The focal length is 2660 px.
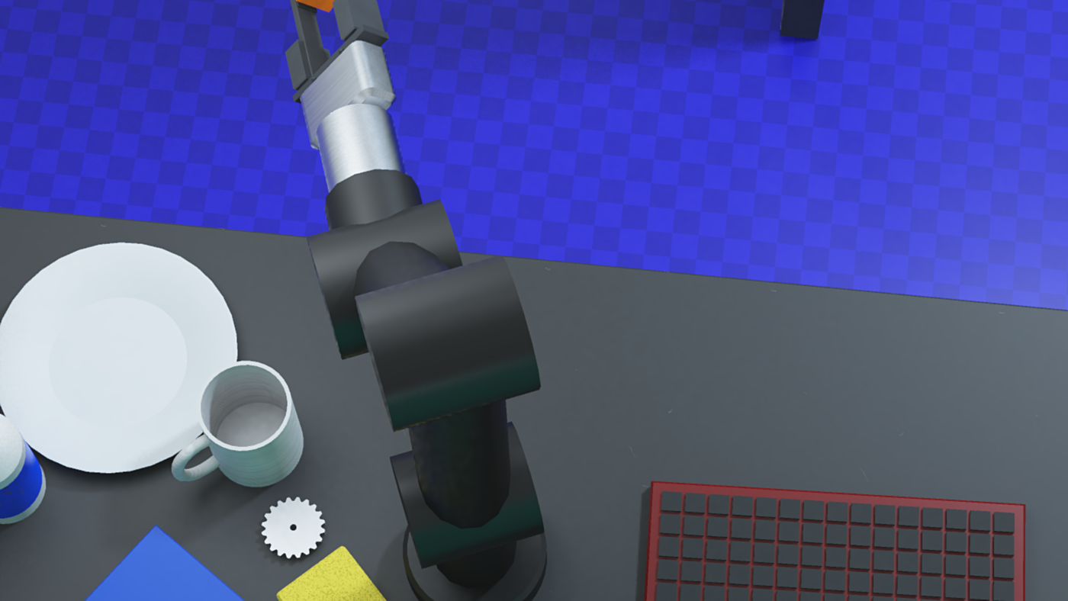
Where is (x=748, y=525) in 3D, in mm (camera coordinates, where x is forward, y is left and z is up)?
(2125, -172, -180)

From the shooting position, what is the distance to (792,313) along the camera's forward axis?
220.9 centimetres

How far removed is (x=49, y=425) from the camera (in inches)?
85.57

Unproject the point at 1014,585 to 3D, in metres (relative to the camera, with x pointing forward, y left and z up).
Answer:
(2.106, -0.382, -0.226)

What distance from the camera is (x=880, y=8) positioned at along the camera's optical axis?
3.13 meters

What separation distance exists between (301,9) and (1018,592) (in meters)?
0.73

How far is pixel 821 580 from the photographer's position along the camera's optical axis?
2.11 m

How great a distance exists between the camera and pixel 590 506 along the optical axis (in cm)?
215.2

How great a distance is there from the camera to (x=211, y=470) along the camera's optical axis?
7.038 feet

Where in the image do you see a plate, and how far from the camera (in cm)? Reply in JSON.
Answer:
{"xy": [112, 356], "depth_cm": 220.3}

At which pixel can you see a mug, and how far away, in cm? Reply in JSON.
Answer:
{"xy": [245, 427], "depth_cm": 217.8}

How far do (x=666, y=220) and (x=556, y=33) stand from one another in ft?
0.89

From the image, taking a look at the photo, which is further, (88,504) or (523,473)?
(88,504)

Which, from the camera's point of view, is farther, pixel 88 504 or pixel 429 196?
pixel 429 196

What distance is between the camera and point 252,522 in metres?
2.15

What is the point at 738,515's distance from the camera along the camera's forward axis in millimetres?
2132

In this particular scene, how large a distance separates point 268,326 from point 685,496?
37.7cm

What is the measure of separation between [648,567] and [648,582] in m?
0.01

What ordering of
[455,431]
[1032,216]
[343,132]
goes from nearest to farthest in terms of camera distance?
1. [455,431]
2. [343,132]
3. [1032,216]
